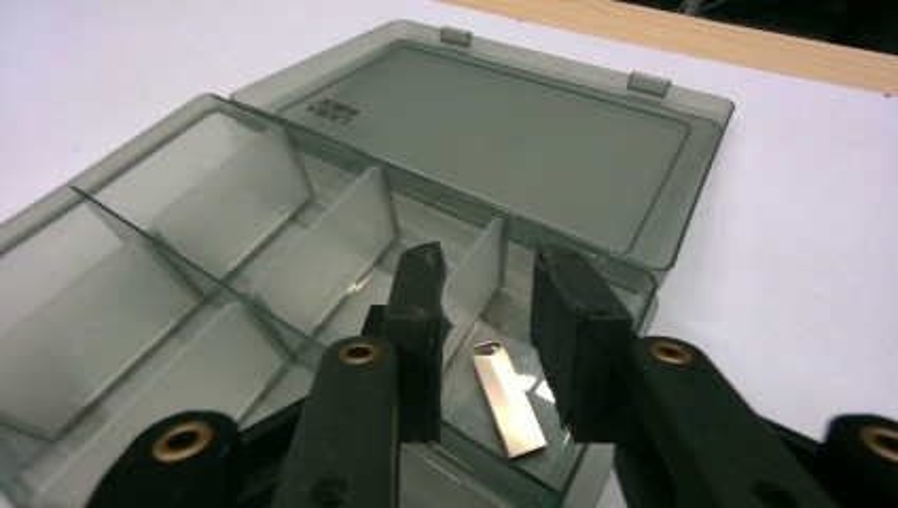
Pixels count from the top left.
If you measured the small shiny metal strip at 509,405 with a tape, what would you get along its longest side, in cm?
Roughly 3.6 cm.
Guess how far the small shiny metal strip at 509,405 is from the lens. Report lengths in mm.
Around 145 mm.
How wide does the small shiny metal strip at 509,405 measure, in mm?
Just about 11 mm.
